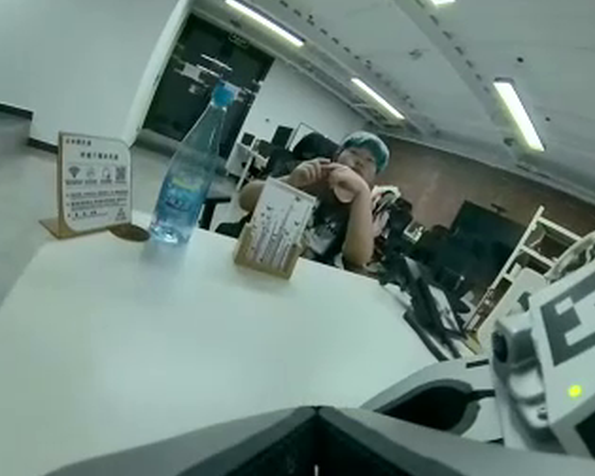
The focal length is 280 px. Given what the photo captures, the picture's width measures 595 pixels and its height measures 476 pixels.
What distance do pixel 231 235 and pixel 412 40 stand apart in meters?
3.413

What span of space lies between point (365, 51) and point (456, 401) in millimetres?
4807

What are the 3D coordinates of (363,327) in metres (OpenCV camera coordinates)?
(0.110, 0.149, 0.450)

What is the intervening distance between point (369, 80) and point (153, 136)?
385.9 centimetres

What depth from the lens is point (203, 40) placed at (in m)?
4.496

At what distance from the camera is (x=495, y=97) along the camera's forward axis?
3.007 m

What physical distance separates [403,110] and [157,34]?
13.133 feet

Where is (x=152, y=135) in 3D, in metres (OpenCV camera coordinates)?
(-2.624, -1.897, 4.829)

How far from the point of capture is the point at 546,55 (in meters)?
1.792

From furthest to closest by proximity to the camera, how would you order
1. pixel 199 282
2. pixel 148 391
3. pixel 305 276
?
pixel 305 276, pixel 199 282, pixel 148 391

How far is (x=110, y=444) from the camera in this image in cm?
13.3

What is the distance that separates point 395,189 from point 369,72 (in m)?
2.138

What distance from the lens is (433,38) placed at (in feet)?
8.026

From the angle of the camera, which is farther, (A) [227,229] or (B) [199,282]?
(A) [227,229]

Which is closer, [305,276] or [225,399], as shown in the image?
[225,399]

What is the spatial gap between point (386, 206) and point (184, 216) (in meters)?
3.815

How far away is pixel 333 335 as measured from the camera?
38.4cm

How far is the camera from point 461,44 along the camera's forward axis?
247.1cm

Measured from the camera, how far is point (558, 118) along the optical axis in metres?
2.425

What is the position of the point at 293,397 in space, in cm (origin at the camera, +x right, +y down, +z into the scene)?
(-0.5, 15.0, 24.3)

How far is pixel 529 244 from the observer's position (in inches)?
128.49

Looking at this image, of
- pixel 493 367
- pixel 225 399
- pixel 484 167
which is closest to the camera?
pixel 493 367

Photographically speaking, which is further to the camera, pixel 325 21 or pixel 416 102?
pixel 416 102
